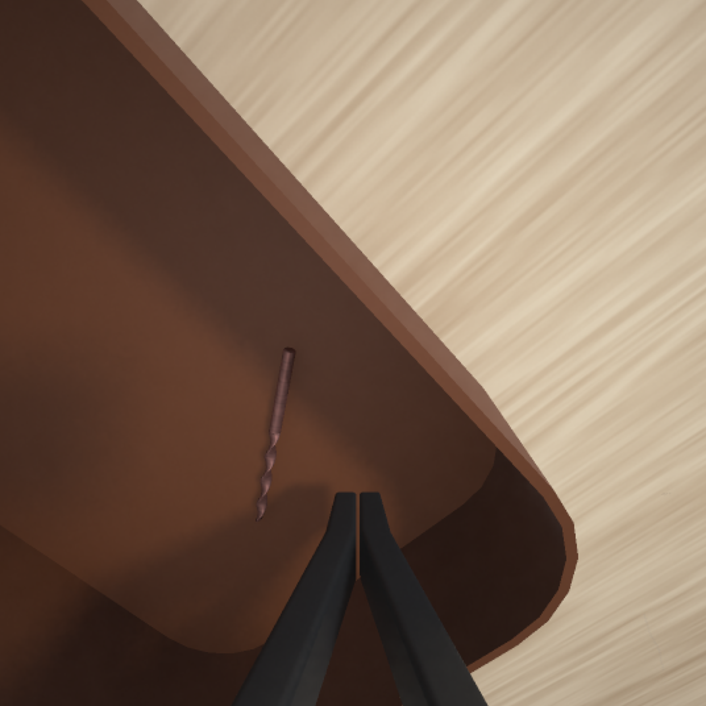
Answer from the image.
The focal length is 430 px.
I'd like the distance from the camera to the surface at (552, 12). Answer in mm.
The camera is 111 millimeters from the surface at (552, 12).
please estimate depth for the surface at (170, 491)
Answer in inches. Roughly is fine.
Maybe 6 inches.
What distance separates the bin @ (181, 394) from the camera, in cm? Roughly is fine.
Looks like 14 centimeters.
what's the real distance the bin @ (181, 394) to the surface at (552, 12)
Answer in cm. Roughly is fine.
Estimated: 15 centimeters.
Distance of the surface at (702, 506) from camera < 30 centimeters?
Yes
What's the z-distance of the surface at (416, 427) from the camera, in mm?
Close to 148 millimeters.
